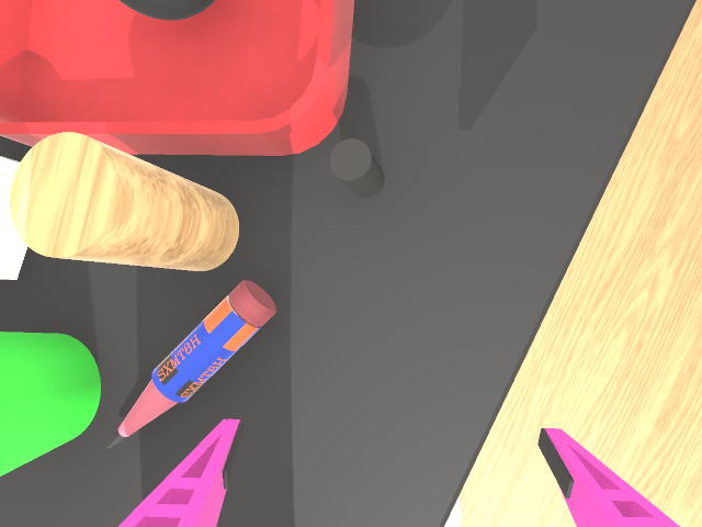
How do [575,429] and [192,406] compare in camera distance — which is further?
[575,429]

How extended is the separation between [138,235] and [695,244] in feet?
3.734

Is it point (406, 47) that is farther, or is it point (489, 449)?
point (489, 449)

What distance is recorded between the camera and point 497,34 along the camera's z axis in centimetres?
18.2

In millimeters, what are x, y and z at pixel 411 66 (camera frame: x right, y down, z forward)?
(25, -81, 189)

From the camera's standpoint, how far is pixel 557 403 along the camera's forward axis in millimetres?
1002

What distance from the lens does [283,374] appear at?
19.3 centimetres

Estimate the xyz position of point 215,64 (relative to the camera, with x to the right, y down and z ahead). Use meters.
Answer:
(-0.061, -0.089, 0.207)

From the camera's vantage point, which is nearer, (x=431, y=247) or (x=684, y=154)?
(x=431, y=247)

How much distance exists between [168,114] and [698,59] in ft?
3.912

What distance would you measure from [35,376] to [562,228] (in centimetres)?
20.9

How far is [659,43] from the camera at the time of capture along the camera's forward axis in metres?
0.169

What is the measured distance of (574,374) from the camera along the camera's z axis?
3.275 ft

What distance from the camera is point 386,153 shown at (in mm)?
189

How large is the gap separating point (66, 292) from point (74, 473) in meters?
0.084

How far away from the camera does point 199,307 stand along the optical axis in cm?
20.4

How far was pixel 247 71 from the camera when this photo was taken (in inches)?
7.99
